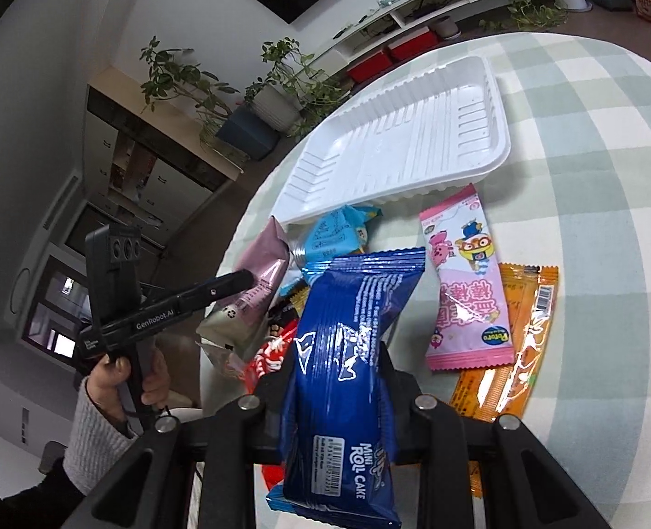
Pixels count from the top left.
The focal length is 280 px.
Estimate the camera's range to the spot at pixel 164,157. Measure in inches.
about 115.9 inches
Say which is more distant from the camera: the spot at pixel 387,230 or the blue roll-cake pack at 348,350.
the spot at pixel 387,230
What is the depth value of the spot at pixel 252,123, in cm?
about 231.2 centimetres
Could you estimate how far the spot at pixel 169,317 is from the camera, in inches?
about 7.6 inches
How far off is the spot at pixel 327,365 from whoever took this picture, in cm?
about 9.4 centimetres
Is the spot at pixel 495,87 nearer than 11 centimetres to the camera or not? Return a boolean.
false
